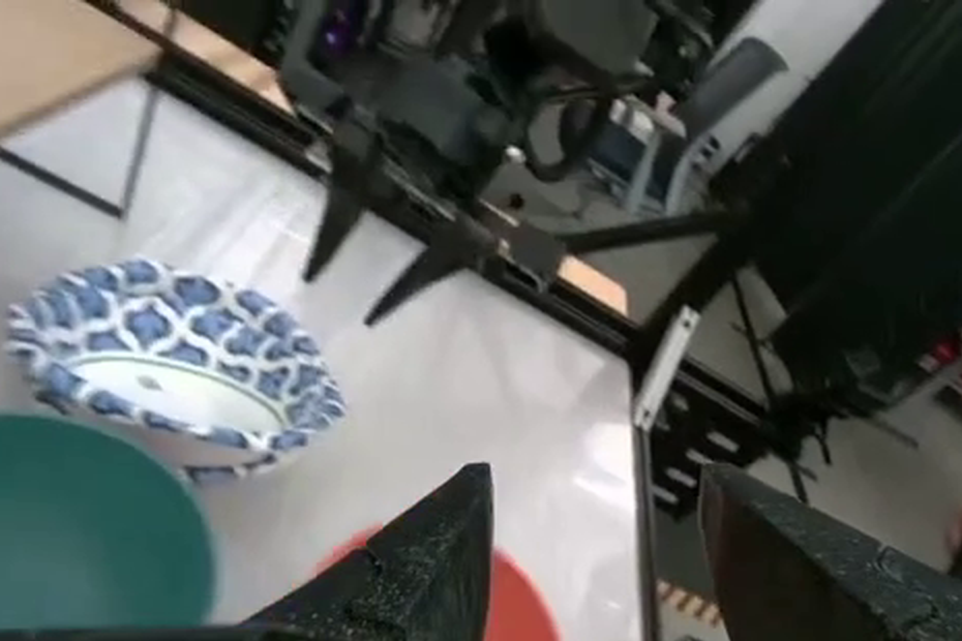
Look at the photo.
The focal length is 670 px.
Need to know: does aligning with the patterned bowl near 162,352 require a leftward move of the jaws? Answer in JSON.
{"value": true}

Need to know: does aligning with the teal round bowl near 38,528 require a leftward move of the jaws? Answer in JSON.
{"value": true}

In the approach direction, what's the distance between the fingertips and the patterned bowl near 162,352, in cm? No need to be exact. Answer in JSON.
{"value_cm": 33}

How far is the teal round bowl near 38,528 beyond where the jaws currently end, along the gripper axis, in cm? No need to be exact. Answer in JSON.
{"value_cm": 16}

